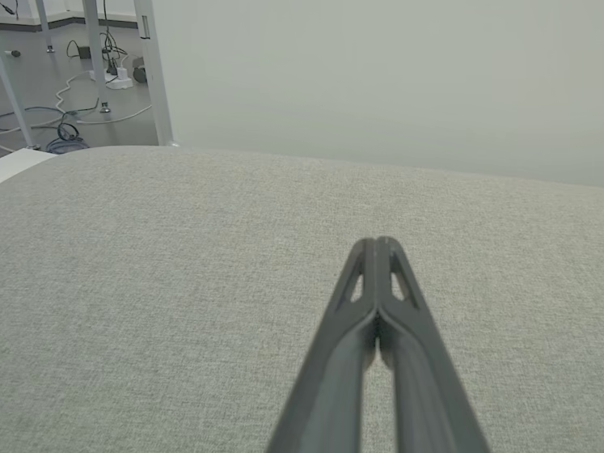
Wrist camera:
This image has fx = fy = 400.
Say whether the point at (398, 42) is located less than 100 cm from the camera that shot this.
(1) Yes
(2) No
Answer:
1
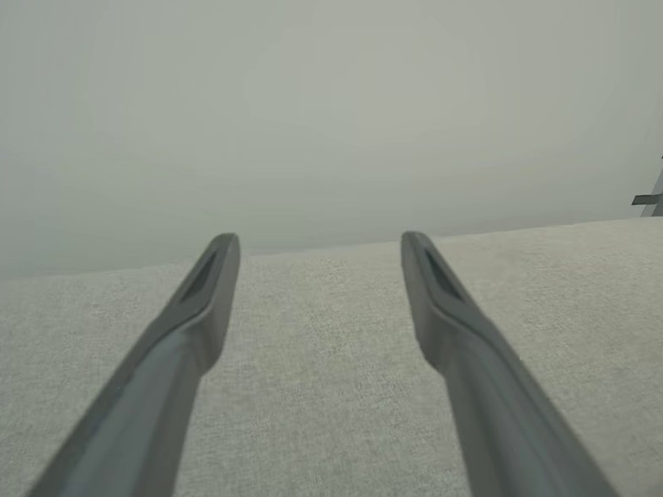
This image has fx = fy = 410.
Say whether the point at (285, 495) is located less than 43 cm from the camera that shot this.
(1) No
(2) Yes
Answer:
2
